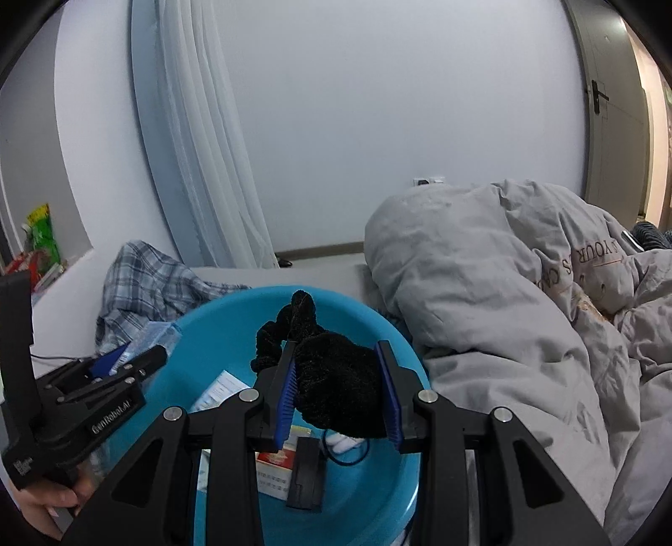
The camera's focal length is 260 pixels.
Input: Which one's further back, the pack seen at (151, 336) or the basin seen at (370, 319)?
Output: The basin.
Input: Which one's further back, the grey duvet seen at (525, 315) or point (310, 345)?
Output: The grey duvet seen at (525, 315).
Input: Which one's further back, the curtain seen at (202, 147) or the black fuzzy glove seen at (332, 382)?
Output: The curtain.
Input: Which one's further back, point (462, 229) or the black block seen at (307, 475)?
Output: Point (462, 229).
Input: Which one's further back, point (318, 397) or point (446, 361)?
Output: Point (446, 361).
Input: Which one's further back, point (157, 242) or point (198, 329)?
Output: Point (157, 242).
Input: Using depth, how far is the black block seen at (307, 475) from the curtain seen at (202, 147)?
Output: 0.80 m.
